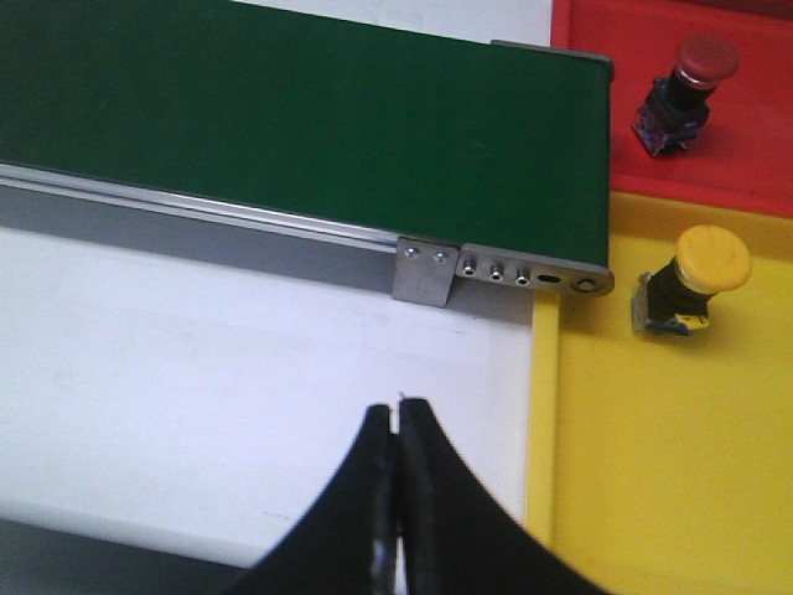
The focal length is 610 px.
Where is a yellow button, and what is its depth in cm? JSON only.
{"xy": [714, 259], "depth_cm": 31.3}
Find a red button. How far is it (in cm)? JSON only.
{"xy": [709, 56], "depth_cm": 37.8}
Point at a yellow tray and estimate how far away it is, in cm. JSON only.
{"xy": [659, 490], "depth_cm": 32.9}
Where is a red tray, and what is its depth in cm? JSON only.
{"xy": [736, 166], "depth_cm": 43.8}
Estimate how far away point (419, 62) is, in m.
0.375
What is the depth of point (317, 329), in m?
0.365
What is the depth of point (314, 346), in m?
0.360
